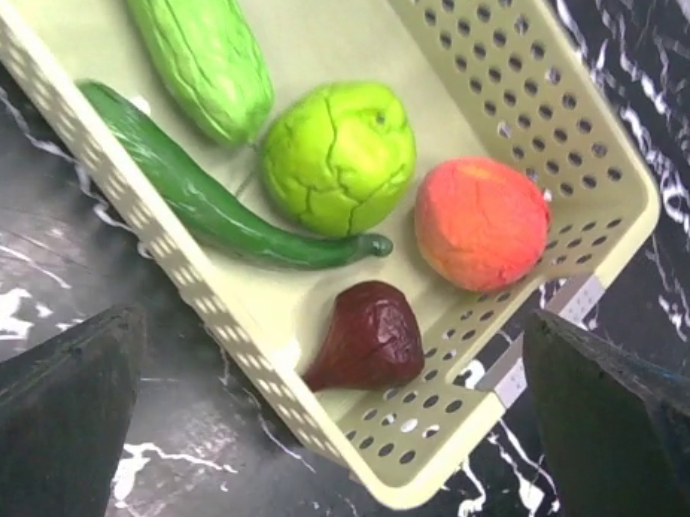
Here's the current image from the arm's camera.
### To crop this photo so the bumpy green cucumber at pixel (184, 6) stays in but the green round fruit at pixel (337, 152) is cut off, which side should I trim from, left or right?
right

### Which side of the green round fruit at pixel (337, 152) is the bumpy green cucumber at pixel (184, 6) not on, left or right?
right

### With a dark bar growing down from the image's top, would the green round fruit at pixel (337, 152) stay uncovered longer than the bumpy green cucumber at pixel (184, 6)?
yes

